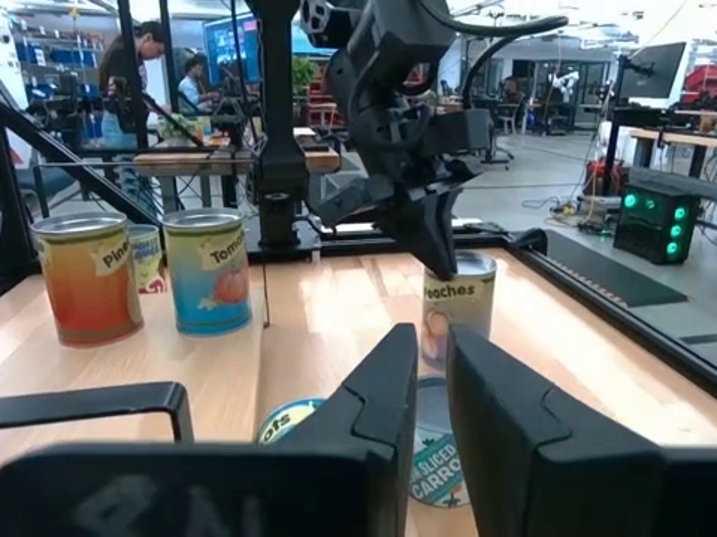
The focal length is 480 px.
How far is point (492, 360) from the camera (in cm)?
8.4
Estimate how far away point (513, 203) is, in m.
3.92
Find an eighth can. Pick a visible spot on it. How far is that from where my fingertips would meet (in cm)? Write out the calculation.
Where the fingertips would meet: pixel (436, 350), depth ≈ 10.9 cm
Eighth can: pixel (459, 299), depth ≈ 42.5 cm
Ahead = object depth − fingertip depth = 42.5 − 10.9 = 31.6 cm
Right of the fingertips ≈ 5.1 cm
Down from the fingertips ≈ 0.9 cm
Distance = √(ahead² + right² + down²) = √(31.6² + 5.1² + 0.9²) = 32.0 cm
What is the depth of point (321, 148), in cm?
200.4
